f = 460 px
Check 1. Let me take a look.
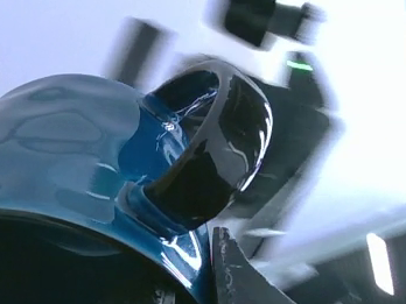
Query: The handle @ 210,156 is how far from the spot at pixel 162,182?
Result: The vector from the spot at pixel 162,182 to the handle @ 210,156 has a length of 1.2 centimetres.
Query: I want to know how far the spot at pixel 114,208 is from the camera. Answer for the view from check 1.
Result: The spot at pixel 114,208 appears at a camera distance of 9.3 centimetres.
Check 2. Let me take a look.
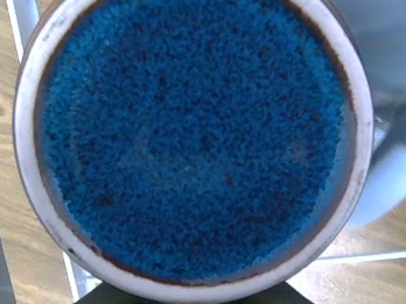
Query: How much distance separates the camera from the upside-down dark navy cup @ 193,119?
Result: The estimated depth of the upside-down dark navy cup @ 193,119 from the camera is 7.9 centimetres.
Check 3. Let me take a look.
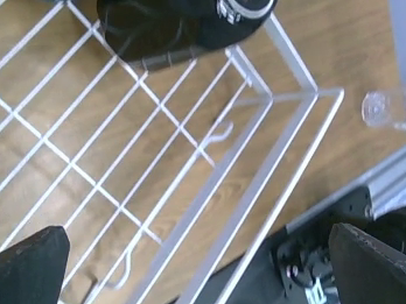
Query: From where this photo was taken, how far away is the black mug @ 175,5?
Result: The distance between the lens and the black mug @ 175,5 is 27.8 centimetres.
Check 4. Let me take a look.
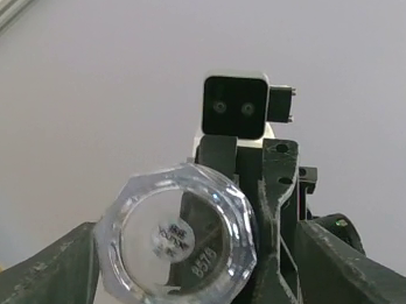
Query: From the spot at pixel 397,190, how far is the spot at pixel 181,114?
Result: The Euclidean distance from the spot at pixel 397,190 to the spot at pixel 181,114 measures 39.0 centimetres.
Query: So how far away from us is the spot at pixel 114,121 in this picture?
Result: From the lens, the spot at pixel 114,121 is about 84.3 centimetres away.
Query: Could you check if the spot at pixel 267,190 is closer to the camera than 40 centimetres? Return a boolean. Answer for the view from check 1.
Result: True
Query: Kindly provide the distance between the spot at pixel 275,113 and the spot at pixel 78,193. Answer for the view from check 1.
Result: From the spot at pixel 275,113 to the spot at pixel 78,193 it is 19.5 centimetres.
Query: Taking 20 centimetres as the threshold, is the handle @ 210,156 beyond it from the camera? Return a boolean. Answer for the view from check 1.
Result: False
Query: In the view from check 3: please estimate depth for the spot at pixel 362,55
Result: The z-distance from the camera to the spot at pixel 362,55 is 62.8 centimetres.
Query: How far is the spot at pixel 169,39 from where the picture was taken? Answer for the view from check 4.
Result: The distance from the camera to the spot at pixel 169,39 comes out to 83.9 centimetres.
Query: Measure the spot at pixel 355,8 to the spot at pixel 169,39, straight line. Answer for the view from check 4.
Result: distance from the spot at pixel 355,8 to the spot at pixel 169,39 is roughly 32.6 centimetres
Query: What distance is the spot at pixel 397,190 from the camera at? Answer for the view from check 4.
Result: The spot at pixel 397,190 appears at a camera distance of 75.2 centimetres.
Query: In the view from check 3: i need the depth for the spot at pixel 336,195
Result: In camera coordinates, the spot at pixel 336,195 has a depth of 59.4 centimetres.
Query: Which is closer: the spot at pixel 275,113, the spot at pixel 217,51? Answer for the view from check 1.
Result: Between the spot at pixel 275,113 and the spot at pixel 217,51, the lens is nearest to the spot at pixel 275,113.
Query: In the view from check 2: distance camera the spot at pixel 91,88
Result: The z-distance from the camera to the spot at pixel 91,88 is 7.8 centimetres.
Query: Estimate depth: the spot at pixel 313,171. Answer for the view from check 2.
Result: The depth of the spot at pixel 313,171 is 8.0 centimetres.
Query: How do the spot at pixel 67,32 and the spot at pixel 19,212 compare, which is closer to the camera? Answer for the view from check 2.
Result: The nearer to the camera, of the spot at pixel 67,32 and the spot at pixel 19,212, is the spot at pixel 67,32.
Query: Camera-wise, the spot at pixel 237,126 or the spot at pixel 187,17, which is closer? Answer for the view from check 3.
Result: Between the spot at pixel 237,126 and the spot at pixel 187,17, the lens is nearest to the spot at pixel 187,17.
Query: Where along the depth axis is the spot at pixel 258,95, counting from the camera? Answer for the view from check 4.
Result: The distance between the lens and the spot at pixel 258,95 is 29.8 centimetres.
